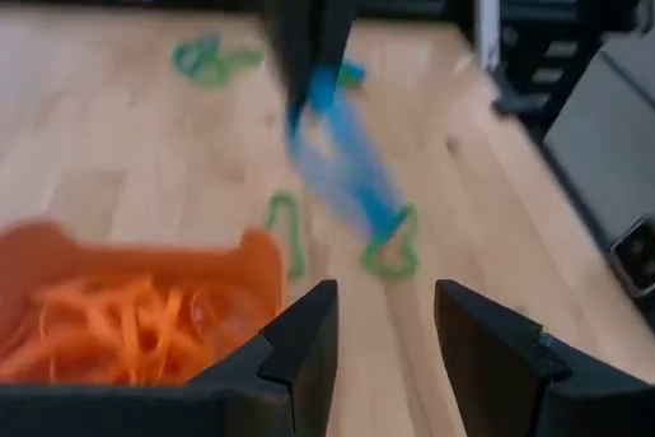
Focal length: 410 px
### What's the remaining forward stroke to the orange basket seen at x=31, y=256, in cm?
10.9

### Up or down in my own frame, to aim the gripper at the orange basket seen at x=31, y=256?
down

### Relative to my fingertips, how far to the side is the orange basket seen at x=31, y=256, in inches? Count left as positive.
7.3

